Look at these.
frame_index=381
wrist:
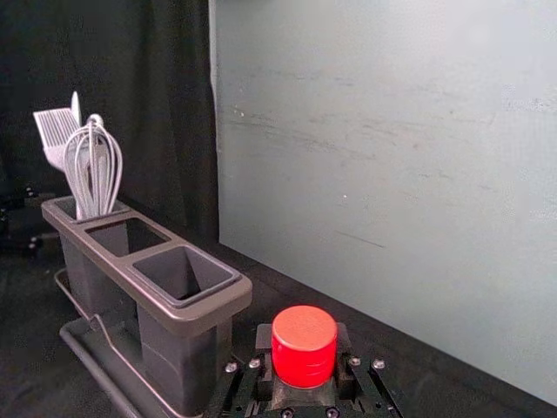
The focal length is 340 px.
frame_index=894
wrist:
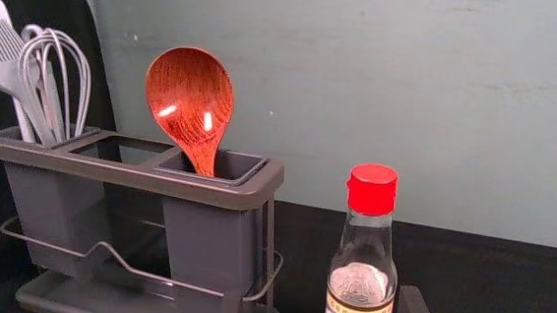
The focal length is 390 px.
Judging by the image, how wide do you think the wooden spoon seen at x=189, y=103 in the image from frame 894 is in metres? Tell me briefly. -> 0.06 metres, roughly.
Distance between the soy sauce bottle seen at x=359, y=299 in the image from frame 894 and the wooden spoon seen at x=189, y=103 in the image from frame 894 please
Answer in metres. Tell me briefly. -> About 0.18 metres.
